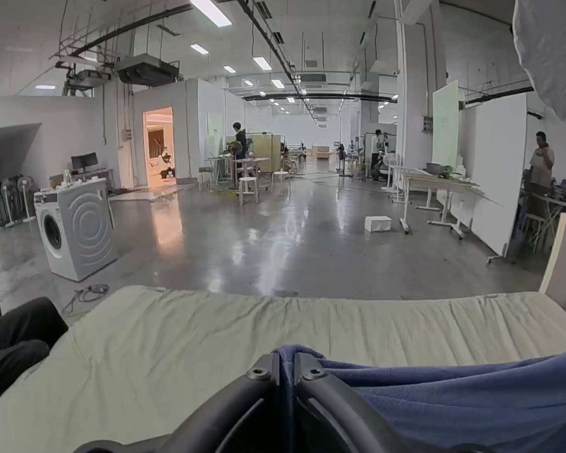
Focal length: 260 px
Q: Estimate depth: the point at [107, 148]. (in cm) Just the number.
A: 598.9
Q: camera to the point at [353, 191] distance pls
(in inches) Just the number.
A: 217.2
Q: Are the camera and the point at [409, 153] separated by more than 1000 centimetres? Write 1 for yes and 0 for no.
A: 0
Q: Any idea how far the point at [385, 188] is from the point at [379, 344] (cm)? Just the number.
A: 585.4
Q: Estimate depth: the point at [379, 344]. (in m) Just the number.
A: 0.679
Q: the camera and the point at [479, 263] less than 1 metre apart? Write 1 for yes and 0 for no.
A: 0
